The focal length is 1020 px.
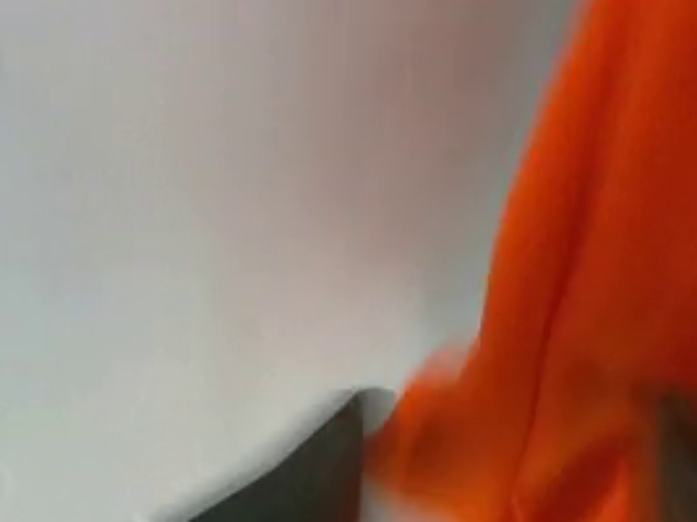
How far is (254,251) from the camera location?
16.6 cm

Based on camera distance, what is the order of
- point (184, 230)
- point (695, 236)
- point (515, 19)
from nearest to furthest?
point (695, 236) → point (184, 230) → point (515, 19)

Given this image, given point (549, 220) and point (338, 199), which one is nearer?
point (549, 220)

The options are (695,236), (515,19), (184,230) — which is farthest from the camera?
(515,19)

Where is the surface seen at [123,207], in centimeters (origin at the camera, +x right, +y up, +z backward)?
(-3.0, 0.7, -14.5)

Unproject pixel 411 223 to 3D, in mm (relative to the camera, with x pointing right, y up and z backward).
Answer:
(12, 7, -186)

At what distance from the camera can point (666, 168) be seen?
0.427 feet

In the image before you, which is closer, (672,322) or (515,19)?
(672,322)

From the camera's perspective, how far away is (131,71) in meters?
0.136

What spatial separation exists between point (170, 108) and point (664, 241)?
0.225ft

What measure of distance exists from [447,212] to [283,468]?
90mm

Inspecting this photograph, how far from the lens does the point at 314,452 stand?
115 mm

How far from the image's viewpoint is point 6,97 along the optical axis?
0.127 metres

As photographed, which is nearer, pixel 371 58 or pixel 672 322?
pixel 672 322

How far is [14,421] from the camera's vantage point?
15.2 cm

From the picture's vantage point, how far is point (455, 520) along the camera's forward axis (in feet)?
0.478

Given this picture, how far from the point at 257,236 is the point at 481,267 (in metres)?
0.059

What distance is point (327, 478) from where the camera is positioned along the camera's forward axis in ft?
0.347

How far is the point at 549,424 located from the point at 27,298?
0.238ft

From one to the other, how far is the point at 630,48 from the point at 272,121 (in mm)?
54

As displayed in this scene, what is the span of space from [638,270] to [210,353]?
73 millimetres

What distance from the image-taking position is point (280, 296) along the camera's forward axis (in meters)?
0.174

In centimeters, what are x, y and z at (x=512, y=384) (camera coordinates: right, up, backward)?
(2.3, -1.7, -14.0)
